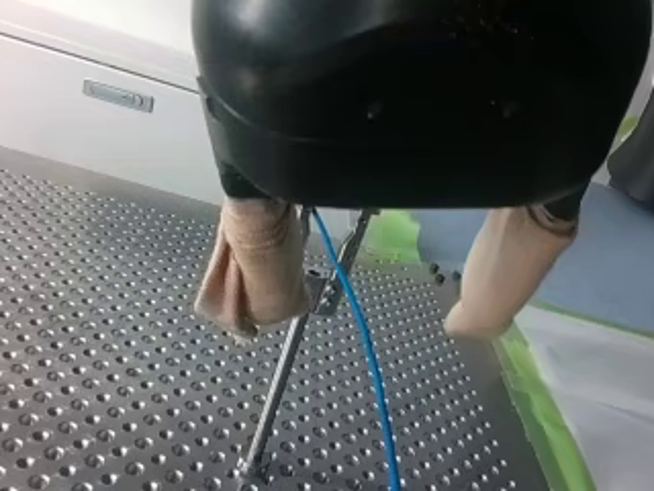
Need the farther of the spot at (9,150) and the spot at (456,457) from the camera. The spot at (9,150).
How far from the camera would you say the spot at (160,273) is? Approx. 52.2 cm.
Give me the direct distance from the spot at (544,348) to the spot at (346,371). Approx. 26.5 cm.
